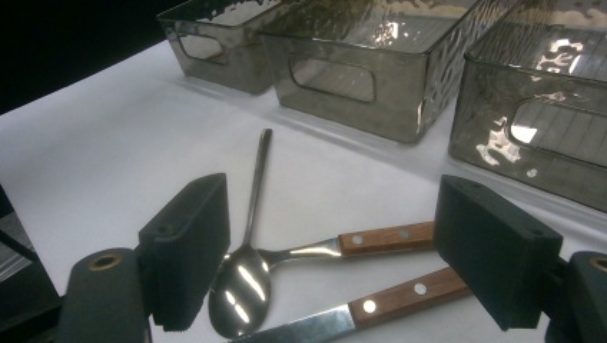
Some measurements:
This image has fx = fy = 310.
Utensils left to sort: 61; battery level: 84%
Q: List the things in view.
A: Spoon, knife, another wooden-handled utensil, three smoky bins, white surface, gripper fingers
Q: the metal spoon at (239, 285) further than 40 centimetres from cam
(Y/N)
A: N.
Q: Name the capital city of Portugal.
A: Lisbon
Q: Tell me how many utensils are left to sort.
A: 61 utensils
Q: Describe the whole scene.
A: Several pieces of cutlery lie on a white surface between two dark gripper fingers, including an all-metal spoon and utensils with wooden handles. Behind them stands a row of three smoky, see-through bins with cut-out handles. The background at the upper left is dark.
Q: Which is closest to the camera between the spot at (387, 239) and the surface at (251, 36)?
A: The spot at (387, 239).
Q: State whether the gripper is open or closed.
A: The gripper is open, with its two fingers spread apart.
